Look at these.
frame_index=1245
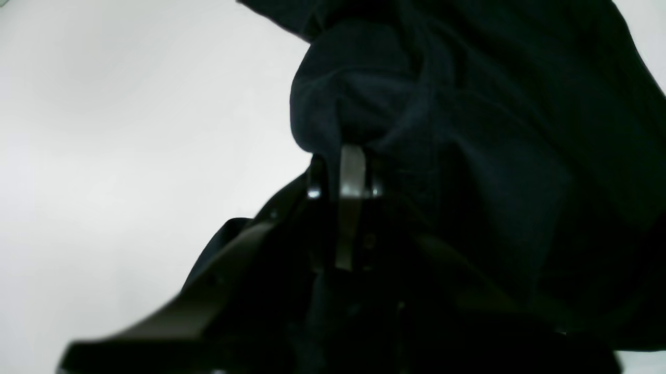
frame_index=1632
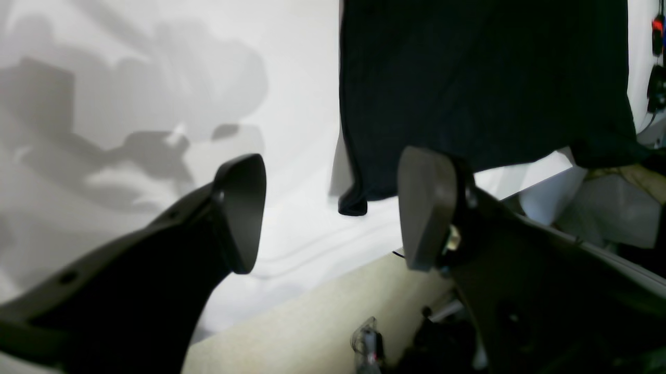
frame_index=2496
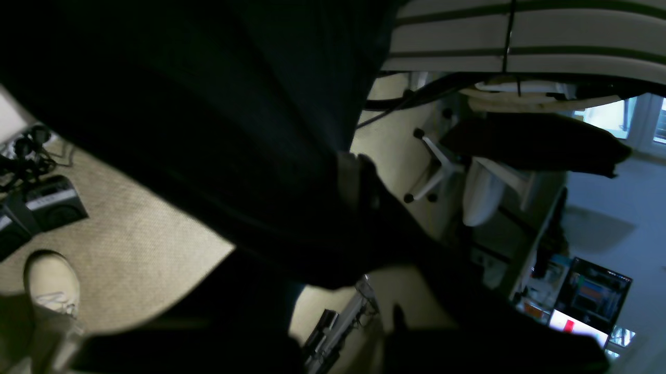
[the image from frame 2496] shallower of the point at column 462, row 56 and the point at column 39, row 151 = The point at column 462, row 56
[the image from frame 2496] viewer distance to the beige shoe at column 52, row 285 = 0.696 m
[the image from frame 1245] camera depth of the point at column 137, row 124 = 0.265 m
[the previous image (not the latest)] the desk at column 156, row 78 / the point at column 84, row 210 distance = 0.107 m
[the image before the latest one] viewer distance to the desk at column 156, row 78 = 0.183 m
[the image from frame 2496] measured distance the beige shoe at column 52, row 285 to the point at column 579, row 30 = 1.083 m
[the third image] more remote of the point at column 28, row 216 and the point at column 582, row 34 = The point at column 28, row 216
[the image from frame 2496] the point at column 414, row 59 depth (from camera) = 0.306 m
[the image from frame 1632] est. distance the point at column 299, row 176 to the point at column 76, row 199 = 0.162 m
